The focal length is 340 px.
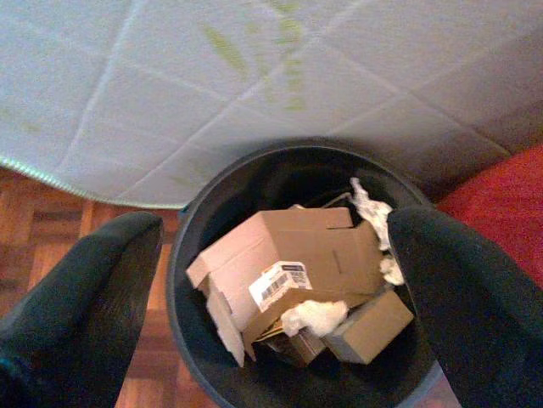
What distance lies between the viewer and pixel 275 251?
0.46 metres

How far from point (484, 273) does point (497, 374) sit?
18 millimetres

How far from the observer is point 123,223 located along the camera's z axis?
8.2cm

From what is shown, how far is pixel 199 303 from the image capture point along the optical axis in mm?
398

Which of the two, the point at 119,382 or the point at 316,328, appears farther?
the point at 316,328

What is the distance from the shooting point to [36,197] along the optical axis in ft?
2.57

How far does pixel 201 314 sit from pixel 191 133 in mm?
203

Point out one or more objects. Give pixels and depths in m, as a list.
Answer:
- wad (316, 316): 0.463 m

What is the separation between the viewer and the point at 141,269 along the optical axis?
8.2cm

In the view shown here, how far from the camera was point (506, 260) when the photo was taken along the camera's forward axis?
0.07 meters

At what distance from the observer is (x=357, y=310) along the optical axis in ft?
1.48

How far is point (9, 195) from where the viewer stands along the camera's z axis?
0.80 m

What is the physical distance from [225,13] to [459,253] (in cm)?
19.1

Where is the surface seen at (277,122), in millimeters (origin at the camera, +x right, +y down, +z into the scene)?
(5, -75, 330)

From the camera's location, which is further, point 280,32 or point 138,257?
point 280,32

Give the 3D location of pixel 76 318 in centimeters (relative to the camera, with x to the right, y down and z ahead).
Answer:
(-3.2, 1.9, 5.7)

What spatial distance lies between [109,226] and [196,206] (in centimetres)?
28.8

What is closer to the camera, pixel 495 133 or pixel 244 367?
pixel 495 133
